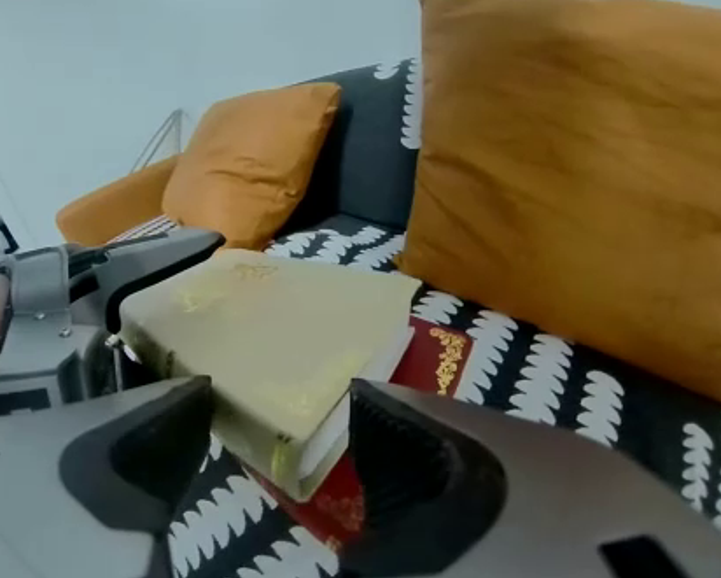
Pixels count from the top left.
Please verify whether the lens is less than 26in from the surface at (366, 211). yes
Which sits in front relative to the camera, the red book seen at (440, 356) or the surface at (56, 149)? the red book seen at (440, 356)
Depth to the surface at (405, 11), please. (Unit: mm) 323mm
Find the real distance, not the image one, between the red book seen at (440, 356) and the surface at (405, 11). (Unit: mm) 531mm
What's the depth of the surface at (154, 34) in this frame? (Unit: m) 0.606m
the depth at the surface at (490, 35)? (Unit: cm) 18.4cm
